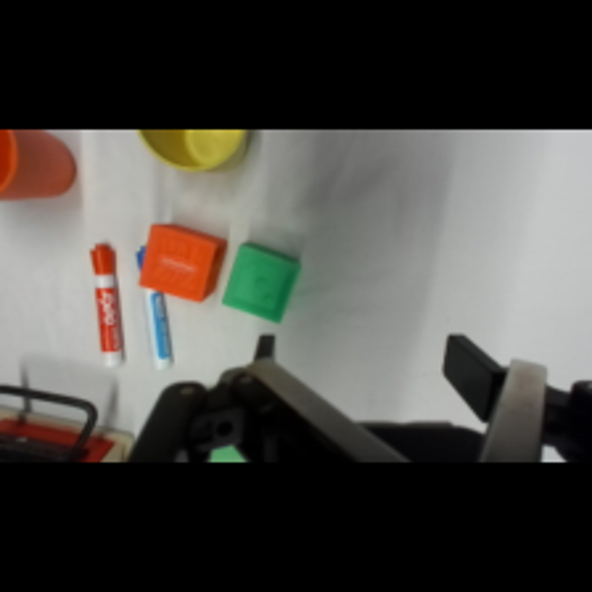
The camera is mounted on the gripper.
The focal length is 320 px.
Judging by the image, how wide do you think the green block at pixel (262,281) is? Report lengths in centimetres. The real-world width of the green block at pixel (262,281) is close to 5.5 cm.
